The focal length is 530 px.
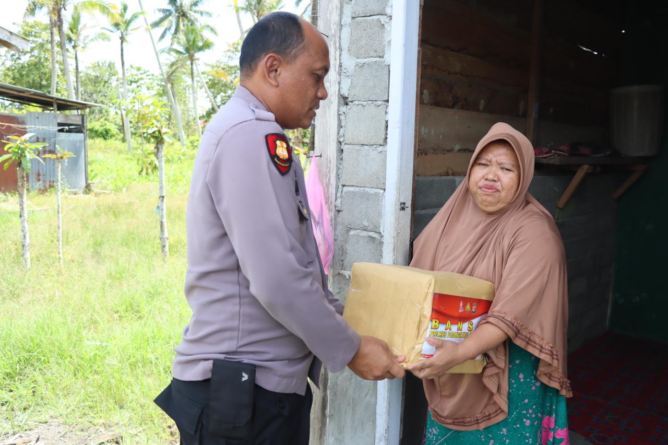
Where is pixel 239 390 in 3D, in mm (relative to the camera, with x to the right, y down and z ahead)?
(-254, 455, 1440)

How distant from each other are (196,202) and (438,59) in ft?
5.78

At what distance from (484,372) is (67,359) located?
3.34 meters

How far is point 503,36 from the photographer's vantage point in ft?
11.0

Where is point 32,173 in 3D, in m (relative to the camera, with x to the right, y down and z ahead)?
(-7.50, -1.23, 13.27)

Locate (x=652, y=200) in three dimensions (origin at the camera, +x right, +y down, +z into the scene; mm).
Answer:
(3028, -206, 5066)

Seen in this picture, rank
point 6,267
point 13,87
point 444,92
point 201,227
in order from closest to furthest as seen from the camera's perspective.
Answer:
point 201,227, point 444,92, point 6,267, point 13,87

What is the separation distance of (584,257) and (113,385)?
12.9 feet

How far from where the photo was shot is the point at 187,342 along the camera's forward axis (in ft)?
5.09

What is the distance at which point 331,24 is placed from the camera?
2.39 m

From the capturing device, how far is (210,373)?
4.84 feet

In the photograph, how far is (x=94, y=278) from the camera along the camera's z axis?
614 centimetres

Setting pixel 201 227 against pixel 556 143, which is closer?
pixel 201 227

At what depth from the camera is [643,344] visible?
500 cm

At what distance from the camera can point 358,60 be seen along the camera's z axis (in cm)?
232

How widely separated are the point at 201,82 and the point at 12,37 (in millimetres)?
27716

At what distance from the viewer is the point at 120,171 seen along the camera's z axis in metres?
17.0

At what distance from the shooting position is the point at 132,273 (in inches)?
255

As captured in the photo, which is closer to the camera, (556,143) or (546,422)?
(546,422)

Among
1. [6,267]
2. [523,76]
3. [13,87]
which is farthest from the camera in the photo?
[13,87]

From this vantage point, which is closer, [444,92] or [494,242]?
[494,242]

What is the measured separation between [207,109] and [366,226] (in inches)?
1271

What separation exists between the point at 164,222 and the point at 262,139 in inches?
248
